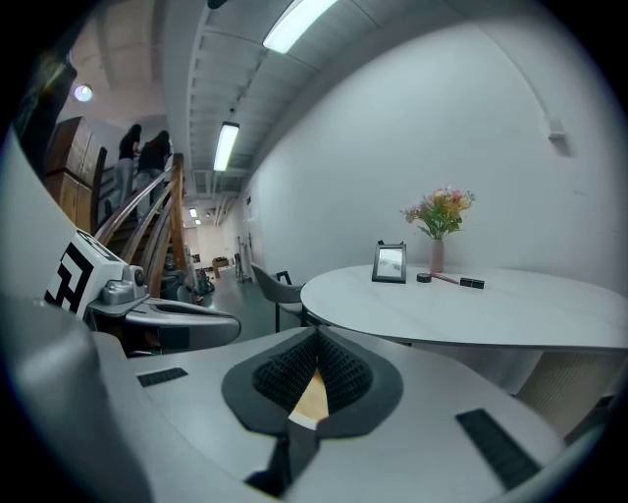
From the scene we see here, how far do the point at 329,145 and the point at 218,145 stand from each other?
1.63 meters

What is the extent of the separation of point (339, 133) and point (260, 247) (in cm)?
219.2

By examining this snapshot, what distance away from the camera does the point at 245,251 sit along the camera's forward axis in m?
3.56

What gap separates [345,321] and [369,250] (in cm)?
69.5

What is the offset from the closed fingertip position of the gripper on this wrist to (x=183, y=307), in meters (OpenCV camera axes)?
(-0.154, 0.013, 0.032)

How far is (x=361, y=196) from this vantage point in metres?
0.89

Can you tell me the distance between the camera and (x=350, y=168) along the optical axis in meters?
0.91

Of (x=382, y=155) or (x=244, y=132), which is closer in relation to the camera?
(x=382, y=155)

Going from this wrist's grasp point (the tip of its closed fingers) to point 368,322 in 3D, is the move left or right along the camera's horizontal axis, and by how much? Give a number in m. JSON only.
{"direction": "right", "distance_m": 0.114}

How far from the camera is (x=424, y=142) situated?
542mm

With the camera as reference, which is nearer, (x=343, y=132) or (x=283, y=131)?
(x=343, y=132)

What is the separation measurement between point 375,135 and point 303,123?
2.961 feet

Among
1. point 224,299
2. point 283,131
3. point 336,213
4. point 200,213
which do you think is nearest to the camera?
point 336,213

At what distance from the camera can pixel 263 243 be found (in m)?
2.43

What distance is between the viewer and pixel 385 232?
81.0 cm

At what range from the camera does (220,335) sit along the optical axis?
0.11 metres

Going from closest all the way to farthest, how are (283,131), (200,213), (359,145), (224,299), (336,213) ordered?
(359,145), (336,213), (283,131), (224,299), (200,213)

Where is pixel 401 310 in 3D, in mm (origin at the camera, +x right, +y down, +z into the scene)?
(194, 130, 299)

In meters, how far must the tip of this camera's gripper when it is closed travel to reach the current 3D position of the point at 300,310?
1.00

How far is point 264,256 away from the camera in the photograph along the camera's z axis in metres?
2.49

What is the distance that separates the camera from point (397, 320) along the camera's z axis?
268 mm

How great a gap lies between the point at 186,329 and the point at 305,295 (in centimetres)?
38.0

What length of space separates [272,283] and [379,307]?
2.420ft

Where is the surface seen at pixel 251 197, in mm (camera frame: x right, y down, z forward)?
(-1260, -1088, 2672)

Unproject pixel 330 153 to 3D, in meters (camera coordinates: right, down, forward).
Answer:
(0.108, -0.778, 1.029)

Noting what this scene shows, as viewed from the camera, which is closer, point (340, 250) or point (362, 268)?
point (362, 268)

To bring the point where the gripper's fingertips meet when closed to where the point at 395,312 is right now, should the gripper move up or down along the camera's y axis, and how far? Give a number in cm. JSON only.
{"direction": "down", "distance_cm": 8.0}
